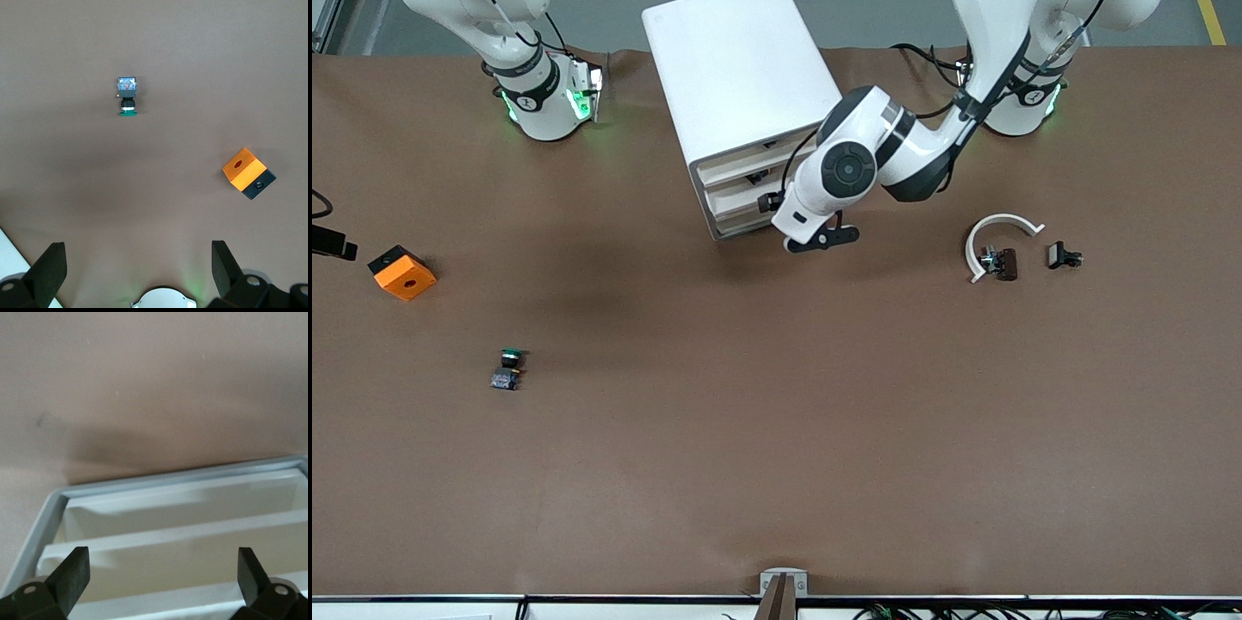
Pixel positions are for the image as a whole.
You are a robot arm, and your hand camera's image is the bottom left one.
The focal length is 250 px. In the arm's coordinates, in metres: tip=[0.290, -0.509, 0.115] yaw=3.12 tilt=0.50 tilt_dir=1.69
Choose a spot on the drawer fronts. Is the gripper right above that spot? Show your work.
Drawer fronts: pixel (191, 549)
Spot straight below the gripper: (159, 459)
Error right in the picture ≈ 0.023 m
Error up in the picture ≈ -0.032 m
Picture right, in the arm's axes = (cos(yaw), sin(yaw)) = (cos(3.12), sin(3.12)) = (-1.000, 0.022)
Picture up, in the arm's axes = (-sin(yaw), cos(yaw)) = (-0.022, -1.000)
Move = error right × picture right + error up × picture up = 0.023 × (-1.000, 0.022) + (-0.032) × (-0.022, -1.000) = (-0.022, 0.033) m
New position = tip + move = (0.290, -0.509) + (-0.022, 0.033) = (0.268, -0.476) m
Length of the move = √((-0.022)² + 0.033²) = 0.040 m
Lined up (within 0.02 m)? 0.040 ≥ 0.02, so no
